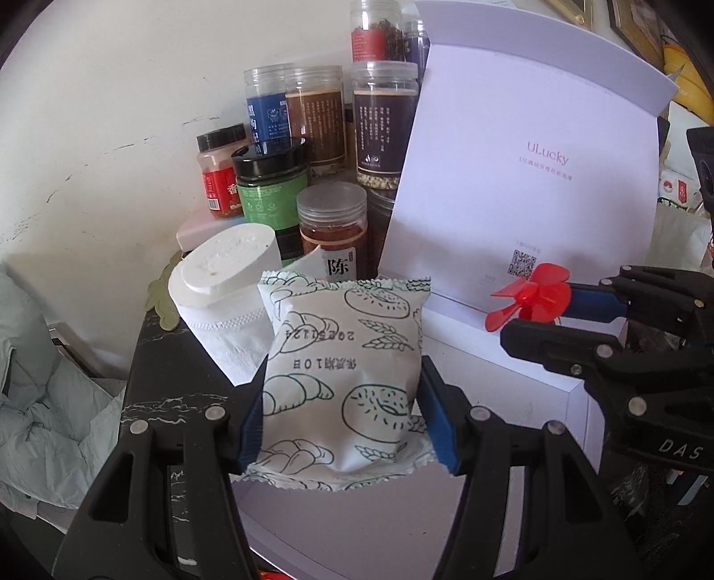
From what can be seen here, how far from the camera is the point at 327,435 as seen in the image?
0.079m

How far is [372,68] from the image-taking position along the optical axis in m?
0.169

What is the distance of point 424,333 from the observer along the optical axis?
0.247 metres

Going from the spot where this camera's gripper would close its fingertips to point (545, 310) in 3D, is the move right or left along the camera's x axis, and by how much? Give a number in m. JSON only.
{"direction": "right", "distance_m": 0.096}

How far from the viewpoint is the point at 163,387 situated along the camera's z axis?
0.216 metres

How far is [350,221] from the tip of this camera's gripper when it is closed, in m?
0.120

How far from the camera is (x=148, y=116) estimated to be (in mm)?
235

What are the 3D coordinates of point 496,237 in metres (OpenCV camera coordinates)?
(0.110, -0.036, 0.181)

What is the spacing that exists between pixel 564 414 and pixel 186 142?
1.714ft

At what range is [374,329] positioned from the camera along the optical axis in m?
0.100

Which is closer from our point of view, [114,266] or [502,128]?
[502,128]

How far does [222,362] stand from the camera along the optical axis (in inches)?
6.29

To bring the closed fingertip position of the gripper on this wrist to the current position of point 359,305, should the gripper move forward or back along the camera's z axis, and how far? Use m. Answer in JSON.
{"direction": "back", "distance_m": 0.021}

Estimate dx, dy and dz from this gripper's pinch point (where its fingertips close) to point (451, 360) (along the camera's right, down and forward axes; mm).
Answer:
(93, 32, 98)

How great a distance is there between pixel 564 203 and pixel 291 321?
201 mm

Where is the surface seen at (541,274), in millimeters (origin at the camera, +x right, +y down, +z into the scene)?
(99, -6, 116)

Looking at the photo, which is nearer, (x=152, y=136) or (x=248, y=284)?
(x=248, y=284)

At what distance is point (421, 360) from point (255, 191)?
19.3 centimetres

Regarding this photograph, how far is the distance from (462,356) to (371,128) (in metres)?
0.217

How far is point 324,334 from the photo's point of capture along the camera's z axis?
0.310 ft

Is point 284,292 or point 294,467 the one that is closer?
point 294,467

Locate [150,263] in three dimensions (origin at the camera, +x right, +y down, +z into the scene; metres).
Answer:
(-0.337, -0.038, 0.377)

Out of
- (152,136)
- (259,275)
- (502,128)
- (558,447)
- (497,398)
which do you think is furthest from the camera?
(152,136)

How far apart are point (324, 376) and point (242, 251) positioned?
0.096m

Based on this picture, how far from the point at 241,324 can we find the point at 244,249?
44 millimetres

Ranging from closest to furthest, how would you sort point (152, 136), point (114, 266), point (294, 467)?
point (294, 467)
point (152, 136)
point (114, 266)

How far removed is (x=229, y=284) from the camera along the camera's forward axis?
12.9 centimetres
